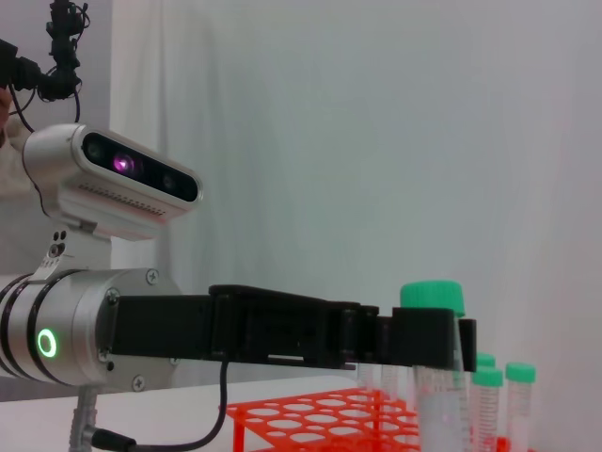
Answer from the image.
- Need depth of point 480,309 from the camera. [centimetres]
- 61.9 centimetres.
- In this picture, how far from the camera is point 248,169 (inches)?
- 38.2 inches.
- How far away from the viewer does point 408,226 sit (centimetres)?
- 70.0 centimetres.
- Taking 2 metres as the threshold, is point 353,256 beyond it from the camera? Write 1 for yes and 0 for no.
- 0
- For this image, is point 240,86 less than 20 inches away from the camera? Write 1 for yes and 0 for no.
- 0
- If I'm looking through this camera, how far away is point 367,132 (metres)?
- 0.762 metres.
